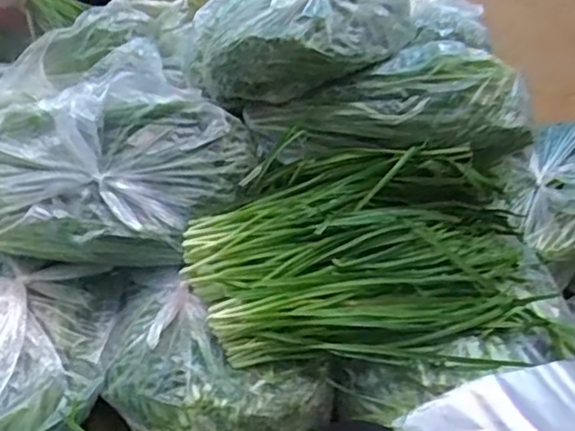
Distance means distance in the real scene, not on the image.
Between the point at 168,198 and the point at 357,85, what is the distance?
331 millimetres

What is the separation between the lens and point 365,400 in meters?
0.812

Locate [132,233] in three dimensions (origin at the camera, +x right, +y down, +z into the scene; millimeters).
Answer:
(-211, 24, 896)

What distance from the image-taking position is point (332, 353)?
2.728 ft

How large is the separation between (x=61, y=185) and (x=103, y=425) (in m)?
0.325

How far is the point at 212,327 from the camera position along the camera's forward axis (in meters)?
0.825

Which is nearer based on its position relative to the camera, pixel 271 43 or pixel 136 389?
pixel 136 389

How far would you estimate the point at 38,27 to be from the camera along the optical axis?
62.08 inches

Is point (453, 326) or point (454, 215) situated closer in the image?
point (453, 326)

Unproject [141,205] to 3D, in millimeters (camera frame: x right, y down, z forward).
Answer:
(-203, -14, 915)

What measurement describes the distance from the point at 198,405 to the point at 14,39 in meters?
1.206

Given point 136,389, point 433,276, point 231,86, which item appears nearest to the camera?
point 136,389

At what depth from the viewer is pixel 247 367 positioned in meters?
0.814

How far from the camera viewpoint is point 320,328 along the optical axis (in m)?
0.828

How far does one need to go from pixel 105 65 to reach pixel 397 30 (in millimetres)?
556

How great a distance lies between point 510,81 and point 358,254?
0.368m

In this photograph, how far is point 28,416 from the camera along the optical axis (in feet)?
2.531

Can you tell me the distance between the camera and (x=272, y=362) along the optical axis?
82.4 centimetres

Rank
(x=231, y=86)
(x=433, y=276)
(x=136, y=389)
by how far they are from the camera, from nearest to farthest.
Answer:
(x=136, y=389) → (x=433, y=276) → (x=231, y=86)

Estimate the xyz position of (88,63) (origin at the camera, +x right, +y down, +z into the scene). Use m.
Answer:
(-0.399, -0.304, 1.310)

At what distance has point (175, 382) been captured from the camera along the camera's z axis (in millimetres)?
789

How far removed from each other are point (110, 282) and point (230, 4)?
561mm

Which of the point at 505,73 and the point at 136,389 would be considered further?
the point at 505,73
